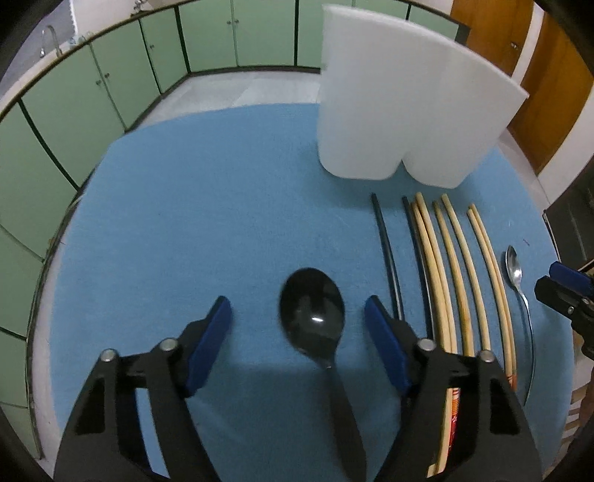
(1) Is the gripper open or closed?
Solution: The gripper is open, with a gap between its fingers.
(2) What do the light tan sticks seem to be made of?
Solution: Wood or bamboo
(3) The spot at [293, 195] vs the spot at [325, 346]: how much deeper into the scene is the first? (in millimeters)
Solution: ~54 mm
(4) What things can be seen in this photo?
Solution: Spoons, chopsticks, white containers, a blue tabletop, cabinets and a gripper
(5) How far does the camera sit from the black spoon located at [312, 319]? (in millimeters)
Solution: ~104 mm
